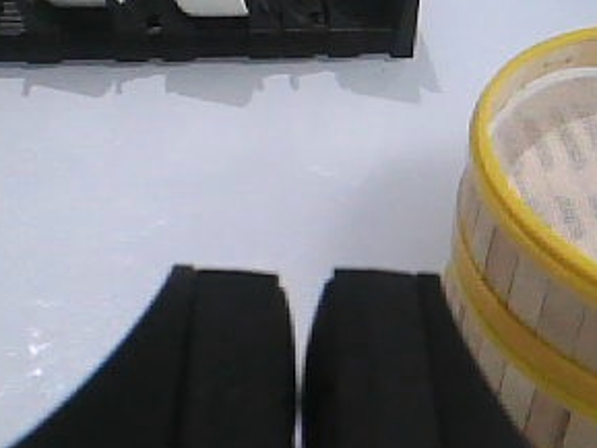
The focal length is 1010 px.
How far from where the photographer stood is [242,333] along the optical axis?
101 mm

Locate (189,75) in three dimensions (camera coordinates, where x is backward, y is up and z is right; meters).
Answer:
(-0.709, 0.105, -0.078)

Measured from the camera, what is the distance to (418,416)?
0.090m

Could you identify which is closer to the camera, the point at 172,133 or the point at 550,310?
the point at 550,310

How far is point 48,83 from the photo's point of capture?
27.34 inches

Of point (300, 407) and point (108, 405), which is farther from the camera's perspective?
point (300, 407)

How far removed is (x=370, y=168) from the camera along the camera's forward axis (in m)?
0.642

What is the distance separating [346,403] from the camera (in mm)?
92

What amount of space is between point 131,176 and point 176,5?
153mm

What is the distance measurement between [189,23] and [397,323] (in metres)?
0.630

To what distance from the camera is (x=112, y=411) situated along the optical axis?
0.086m

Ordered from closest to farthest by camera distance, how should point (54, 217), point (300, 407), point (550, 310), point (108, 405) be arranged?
1. point (108, 405)
2. point (300, 407)
3. point (550, 310)
4. point (54, 217)

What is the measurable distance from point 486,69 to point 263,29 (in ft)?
0.540

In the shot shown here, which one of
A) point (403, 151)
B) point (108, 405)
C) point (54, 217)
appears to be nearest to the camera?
point (108, 405)

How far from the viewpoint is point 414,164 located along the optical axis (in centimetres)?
64.6

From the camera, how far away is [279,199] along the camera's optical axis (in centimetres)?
61.8

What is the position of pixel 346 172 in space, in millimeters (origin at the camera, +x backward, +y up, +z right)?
(-637, 32, 30)

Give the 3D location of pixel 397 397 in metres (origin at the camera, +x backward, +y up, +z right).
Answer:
(-0.092, -0.015, 0.009)

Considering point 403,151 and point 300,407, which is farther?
point 403,151

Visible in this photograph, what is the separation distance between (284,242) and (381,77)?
0.602 feet

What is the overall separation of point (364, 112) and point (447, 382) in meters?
0.597

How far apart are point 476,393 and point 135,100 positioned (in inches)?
24.10

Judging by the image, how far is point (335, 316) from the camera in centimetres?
10.5
